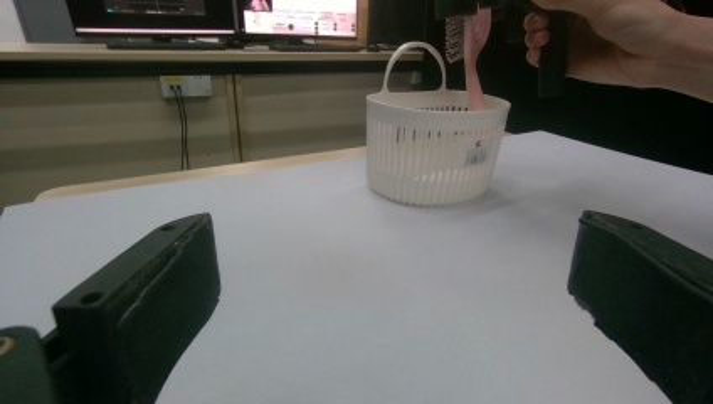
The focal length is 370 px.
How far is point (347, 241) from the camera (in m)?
0.318
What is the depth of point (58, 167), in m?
1.229
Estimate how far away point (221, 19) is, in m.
1.589
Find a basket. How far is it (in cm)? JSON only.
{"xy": [431, 138], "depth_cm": 34.9}
